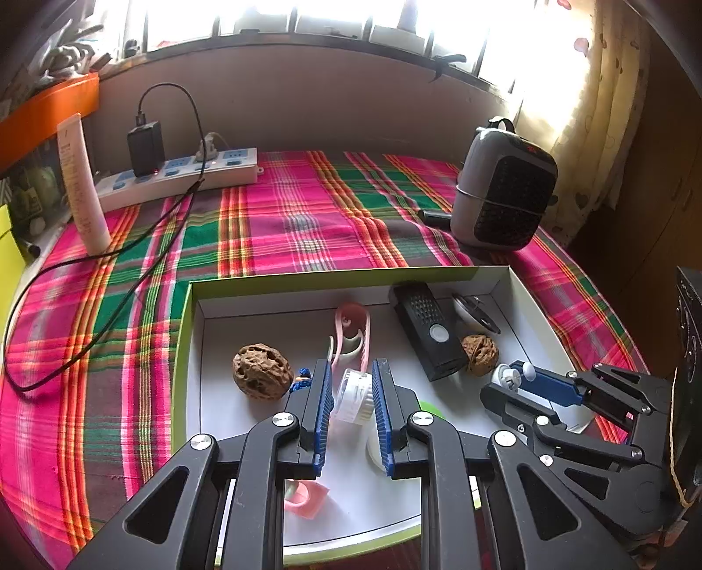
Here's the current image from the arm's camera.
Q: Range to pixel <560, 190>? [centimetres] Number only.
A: 54.8
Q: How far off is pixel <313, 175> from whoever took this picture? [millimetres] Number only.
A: 337
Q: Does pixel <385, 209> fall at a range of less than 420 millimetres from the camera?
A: yes
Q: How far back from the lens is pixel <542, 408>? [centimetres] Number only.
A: 11.2
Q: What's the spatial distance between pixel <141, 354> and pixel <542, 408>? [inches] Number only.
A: 9.7
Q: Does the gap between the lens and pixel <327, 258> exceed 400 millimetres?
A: no
